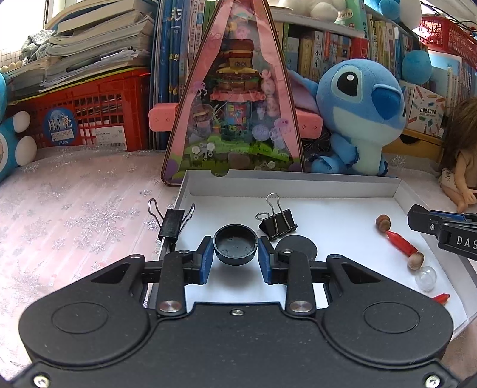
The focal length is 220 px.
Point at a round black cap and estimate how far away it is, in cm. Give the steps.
Location: (235, 248)
Edge pixels: (235, 223), (235, 266)
Size in pixels = 266 - 223 = 43 px
Physical size: about 3.2 cm
Distance = focal length * physical size / size in pixels = 220 * 3.2 / 43 = 16.4 cm
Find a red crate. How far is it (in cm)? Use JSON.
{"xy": [89, 116], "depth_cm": 30.7}
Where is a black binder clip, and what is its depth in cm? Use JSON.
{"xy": [278, 222], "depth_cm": 20.9}
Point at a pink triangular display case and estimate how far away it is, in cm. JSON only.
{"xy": [235, 98], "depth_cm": 24.2}
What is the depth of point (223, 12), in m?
0.169
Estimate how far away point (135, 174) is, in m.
0.284
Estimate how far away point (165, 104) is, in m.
0.287
